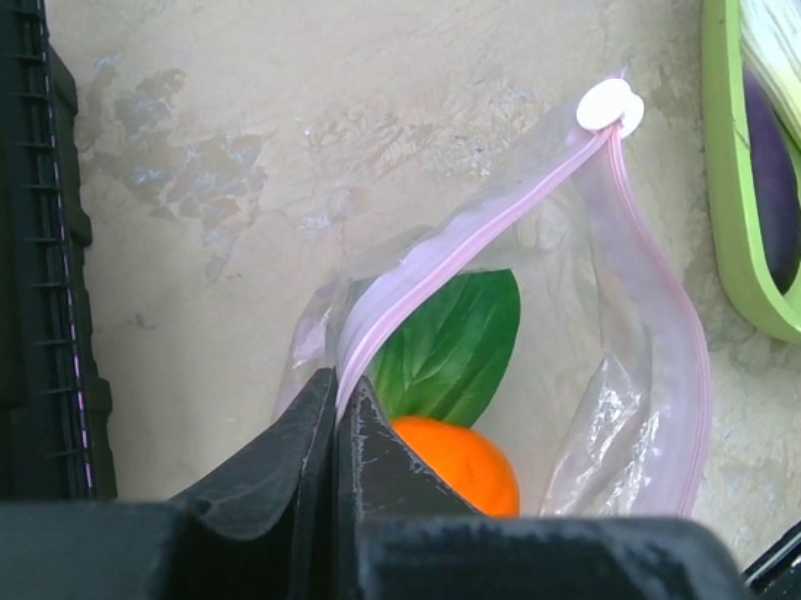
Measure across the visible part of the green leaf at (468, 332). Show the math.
Actual span ≈ 9.4 cm
Edges: (405, 413), (513, 276)
Span in pixels = √((513 - 405)² + (413 - 276)²) = 174 px
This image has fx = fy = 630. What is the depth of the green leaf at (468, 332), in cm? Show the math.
Distance from the camera = focal length · actual span / span in pixels = 630 · 9.4 / 174 = 34.0 cm
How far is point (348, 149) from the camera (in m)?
0.466
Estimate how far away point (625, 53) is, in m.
0.488
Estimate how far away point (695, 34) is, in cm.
49.3
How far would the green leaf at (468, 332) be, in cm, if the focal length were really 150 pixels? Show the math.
Distance from the camera = focal length · actual span / span in pixels = 150 · 9.4 / 174 = 8.1 cm
